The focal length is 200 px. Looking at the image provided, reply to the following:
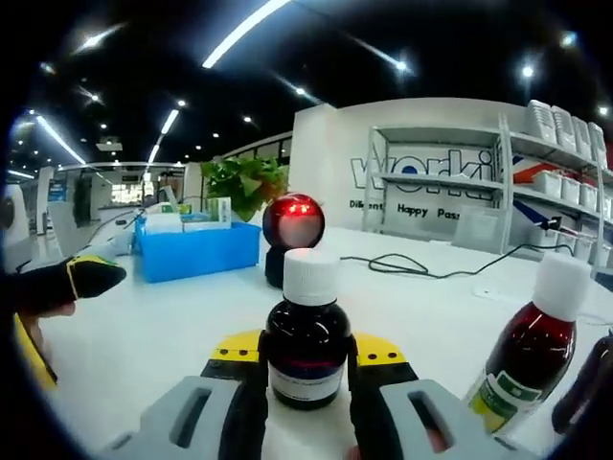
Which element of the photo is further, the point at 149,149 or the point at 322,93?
the point at 149,149

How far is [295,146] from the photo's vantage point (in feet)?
10.648

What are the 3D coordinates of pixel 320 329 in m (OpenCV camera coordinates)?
(0.003, 0.045, 0.091)

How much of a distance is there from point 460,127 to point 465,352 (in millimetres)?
2143

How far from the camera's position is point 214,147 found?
4864 mm

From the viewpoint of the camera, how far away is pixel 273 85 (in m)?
2.462

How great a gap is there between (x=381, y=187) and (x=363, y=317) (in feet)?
8.249

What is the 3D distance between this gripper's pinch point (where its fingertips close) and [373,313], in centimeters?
12.5

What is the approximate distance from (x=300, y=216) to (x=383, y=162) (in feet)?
8.170

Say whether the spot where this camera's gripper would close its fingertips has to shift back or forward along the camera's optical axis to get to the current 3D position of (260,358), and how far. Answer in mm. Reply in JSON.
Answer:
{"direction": "back", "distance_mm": 50}

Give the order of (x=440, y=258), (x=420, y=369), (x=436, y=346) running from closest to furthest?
(x=420, y=369)
(x=436, y=346)
(x=440, y=258)

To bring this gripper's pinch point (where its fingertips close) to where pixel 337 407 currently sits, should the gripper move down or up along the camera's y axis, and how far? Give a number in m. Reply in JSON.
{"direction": "down", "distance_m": 0.055}

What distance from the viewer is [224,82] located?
7.351 feet

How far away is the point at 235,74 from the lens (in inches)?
81.36

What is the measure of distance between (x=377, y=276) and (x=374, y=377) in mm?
320

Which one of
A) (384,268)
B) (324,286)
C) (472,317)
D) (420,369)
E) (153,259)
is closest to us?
(324,286)

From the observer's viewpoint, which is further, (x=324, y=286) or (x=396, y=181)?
(x=396, y=181)

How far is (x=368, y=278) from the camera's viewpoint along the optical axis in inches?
13.92

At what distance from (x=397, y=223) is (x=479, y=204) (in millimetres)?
1111

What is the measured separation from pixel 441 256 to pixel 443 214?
6.302 feet

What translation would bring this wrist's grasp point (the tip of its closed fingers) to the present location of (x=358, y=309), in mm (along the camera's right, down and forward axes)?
(45, 37, 114)

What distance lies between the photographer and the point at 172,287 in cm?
24.1

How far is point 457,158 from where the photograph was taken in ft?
6.076

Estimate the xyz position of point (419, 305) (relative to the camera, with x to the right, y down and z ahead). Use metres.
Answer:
(0.146, 0.097, 0.246)

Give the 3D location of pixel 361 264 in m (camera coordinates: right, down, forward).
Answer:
(0.102, 0.062, 0.430)

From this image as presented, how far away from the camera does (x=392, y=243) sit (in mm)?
711

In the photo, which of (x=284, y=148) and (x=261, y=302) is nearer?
(x=261, y=302)
